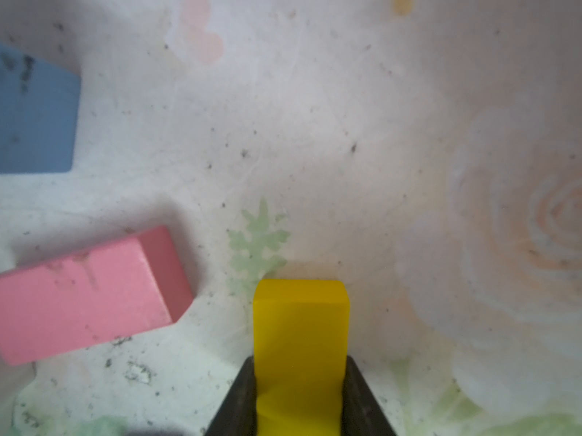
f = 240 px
Is point <100, 96> nearer to the point the photo was taken from than point <198, 404>?
Answer: yes
Estimate the distance between the camera and point <490, 175>. Report lengths in cm.
Answer: Estimated at 8cm.
Now find how far point <357, 224> is from the yellow block at <299, 317>. Report lengths in cm.
Answer: Estimated: 3cm.
distance from camera to point <111, 138> in cm?
Answer: Close to 8cm.
